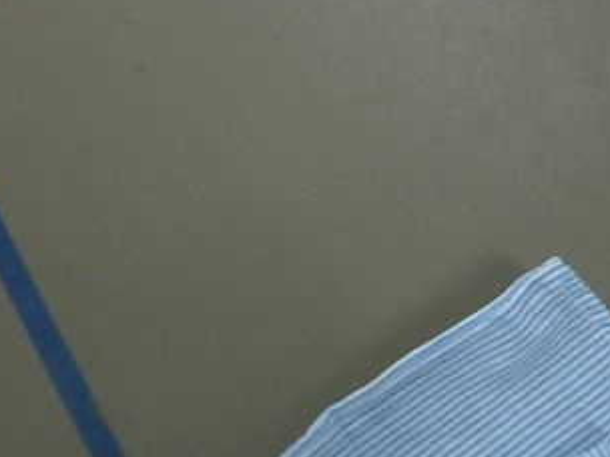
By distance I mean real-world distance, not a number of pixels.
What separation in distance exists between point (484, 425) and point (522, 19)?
0.451ft

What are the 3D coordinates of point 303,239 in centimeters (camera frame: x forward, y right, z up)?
(30.3, 0.0, -0.4)

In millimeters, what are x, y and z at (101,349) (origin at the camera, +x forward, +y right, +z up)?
(306, -66, -40)

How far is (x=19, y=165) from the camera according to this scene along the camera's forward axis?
0.333 m

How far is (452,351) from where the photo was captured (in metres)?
0.276

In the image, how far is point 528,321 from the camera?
27.5cm

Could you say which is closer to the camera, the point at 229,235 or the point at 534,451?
the point at 534,451

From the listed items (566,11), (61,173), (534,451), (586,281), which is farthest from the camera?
(61,173)

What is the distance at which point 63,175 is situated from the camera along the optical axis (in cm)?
32.9

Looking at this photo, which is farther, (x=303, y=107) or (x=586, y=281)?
(x=303, y=107)

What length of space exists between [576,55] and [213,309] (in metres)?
0.145

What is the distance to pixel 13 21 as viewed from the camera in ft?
1.160

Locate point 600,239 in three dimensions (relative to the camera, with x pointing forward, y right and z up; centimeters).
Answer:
(28.3, 9.2, -0.3)

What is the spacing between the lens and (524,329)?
10.78 inches

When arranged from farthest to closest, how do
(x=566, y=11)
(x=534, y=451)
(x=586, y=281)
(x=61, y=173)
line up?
(x=61, y=173), (x=566, y=11), (x=586, y=281), (x=534, y=451)

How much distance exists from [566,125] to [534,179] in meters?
0.021

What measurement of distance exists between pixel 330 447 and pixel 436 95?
0.121 metres

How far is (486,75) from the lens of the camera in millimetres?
307

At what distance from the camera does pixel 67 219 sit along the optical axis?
0.323 meters

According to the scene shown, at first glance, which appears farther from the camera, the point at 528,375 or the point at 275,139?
the point at 275,139

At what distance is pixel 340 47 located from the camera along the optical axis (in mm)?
322

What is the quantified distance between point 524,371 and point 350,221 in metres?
0.075

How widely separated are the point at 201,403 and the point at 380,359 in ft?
0.191
